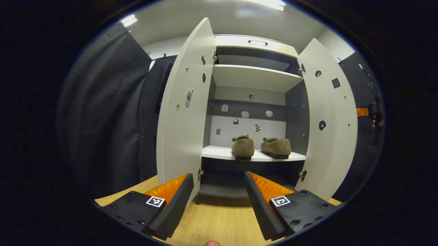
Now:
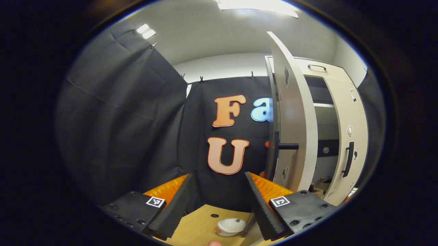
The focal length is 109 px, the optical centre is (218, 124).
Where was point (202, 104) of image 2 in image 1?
[161, 76]
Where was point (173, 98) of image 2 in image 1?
[137, 72]
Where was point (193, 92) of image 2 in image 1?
[155, 66]
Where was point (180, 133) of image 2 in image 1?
[140, 102]
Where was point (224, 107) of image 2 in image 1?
hidden
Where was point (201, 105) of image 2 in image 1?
[160, 76]
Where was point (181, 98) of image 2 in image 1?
[144, 72]
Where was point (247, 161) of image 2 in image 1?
hidden
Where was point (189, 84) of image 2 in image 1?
[153, 60]
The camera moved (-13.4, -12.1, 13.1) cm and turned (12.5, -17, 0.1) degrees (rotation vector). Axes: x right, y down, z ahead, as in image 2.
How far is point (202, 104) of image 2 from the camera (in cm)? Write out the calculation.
Match in image 1: (161, 76)
Lens distortion: too large to triangulate
Depth ≈ 111.3 cm
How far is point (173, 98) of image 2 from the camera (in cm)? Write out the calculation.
Match in image 1: (137, 72)
Lens distortion: too large to triangulate
Depth ≈ 91.1 cm
